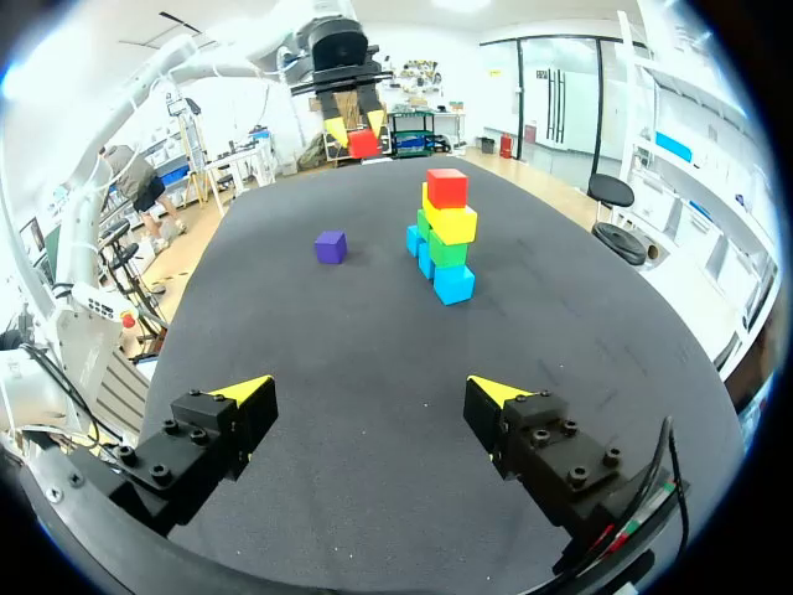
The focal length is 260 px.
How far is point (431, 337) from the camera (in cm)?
22.6
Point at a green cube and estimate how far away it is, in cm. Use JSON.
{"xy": [444, 254], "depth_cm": 24.0}
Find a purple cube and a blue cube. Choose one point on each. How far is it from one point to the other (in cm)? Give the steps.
Purple cube: pixel (331, 242), depth ≈ 30.9 cm
Blue cube: pixel (455, 282), depth ≈ 24.3 cm
Difference in the image plane ≈ 13.9 cm
Depth difference = 30.9 - 24.3 = 6.6 cm
Straight-line distance = √(difference in the image plane² + depth difference²) = √(13.9² + 6.6²) = 15.4 cm
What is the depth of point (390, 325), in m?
0.241
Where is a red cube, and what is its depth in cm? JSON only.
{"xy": [447, 185], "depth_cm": 21.1}
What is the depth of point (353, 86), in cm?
26.7
